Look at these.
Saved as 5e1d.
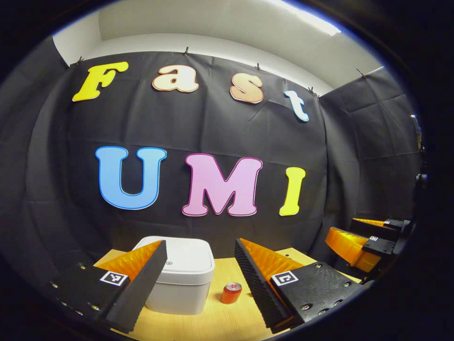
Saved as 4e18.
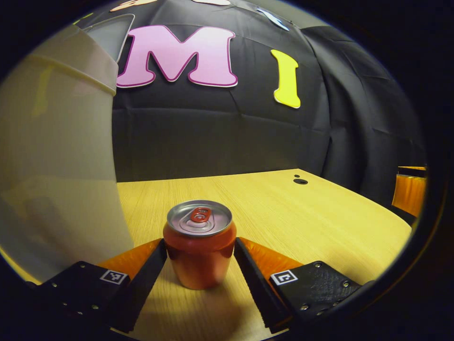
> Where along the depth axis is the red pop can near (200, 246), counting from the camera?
0.094 meters
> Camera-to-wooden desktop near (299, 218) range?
0.293 meters
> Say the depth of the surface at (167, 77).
0.318 meters
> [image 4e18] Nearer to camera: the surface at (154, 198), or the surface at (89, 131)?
The surface at (89, 131)
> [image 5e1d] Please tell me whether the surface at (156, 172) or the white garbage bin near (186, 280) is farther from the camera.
The surface at (156, 172)
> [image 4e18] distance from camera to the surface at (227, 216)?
0.119 meters
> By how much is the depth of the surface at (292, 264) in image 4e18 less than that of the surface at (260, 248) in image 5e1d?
0.041 meters
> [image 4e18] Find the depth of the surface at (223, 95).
0.401 meters
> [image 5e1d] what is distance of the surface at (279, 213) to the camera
0.761 meters
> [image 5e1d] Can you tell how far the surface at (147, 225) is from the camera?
0.583 meters
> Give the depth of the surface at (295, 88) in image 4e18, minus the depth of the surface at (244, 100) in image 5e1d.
-0.252 meters
